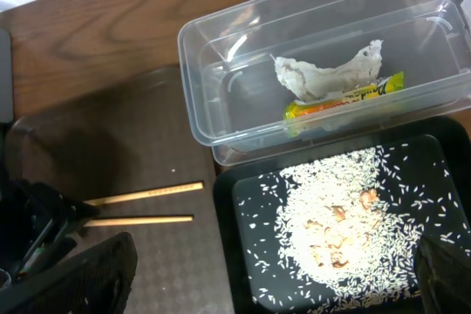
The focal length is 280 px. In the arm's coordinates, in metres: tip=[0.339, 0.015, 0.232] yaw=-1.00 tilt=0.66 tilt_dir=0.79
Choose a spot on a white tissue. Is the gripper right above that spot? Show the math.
White tissue: pixel (310, 81)
Going straight down, the gripper lands at: (307, 228)
Offset right in the image: about 0.008 m
Offset up in the image: about 0.168 m
Image right, in the arm's axes = (cos(yaw), sin(yaw)) = (cos(-1.00), sin(-1.00)) = (0.540, -0.841)
Image up, in the arm's axes = (-sin(yaw), cos(yaw)) = (0.841, 0.540)
Move = offset right * image right + offset up * image up = 0.008 * (0.540, -0.841) + 0.168 * (0.841, 0.540) = (0.146, 0.084) m
Target = tip + move = (0.339, 0.015) + (0.146, 0.084) = (0.485, 0.099) m
Length of the move = sqrt(0.146^2 + 0.084^2) = 0.168 m
Lined up (within 0.02 m)? 0.168 >= 0.02, so no
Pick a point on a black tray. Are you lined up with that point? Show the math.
Black tray: pixel (445, 131)
Going straight down, the gripper lands at: (307, 228)
Offset right in the image: about 0.152 m
Offset up in the image: about 0.106 m
Image right, in the arm's axes = (cos(yaw), sin(yaw)) = (cos(-1.00), sin(-1.00)) = (0.540, -0.841)
Image up, in the arm's axes = (-sin(yaw), cos(yaw)) = (0.841, 0.540)
Move = offset right * image right + offset up * image up = 0.152 * (0.540, -0.841) + 0.106 * (0.841, 0.540) = (0.171, -0.071) m
Target = tip + move = (0.339, 0.015) + (0.171, -0.071) = (0.510, -0.056) m
Length of the move = sqrt(0.171^2 + (-0.071)^2) = 0.185 m
Lined up (within 0.02 m)? 0.185 >= 0.02, so no
